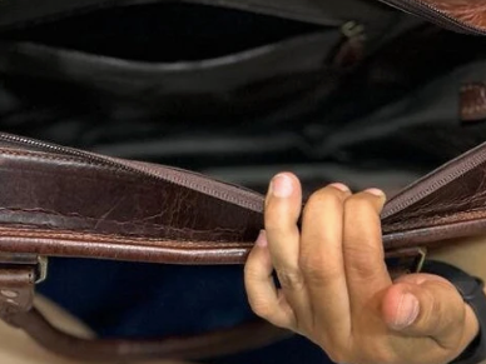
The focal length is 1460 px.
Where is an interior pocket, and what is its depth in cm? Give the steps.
Position in the image: (167, 33)
Endpoints: (1, 38), (337, 30)
Size in the image = √((337 − 1)² + (38 − 30)²) = 336 px
True size ≈ 20.1 cm
Depth = focal length × true size ÷ size in the image = 1460 × 20.1 ÷ 336 = 87.3 cm
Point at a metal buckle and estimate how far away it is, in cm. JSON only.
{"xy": [18, 260], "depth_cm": 73.9}
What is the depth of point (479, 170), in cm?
74.8
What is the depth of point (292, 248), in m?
0.710
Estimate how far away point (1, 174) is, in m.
0.712
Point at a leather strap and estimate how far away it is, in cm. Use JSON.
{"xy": [26, 318], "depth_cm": 84.4}
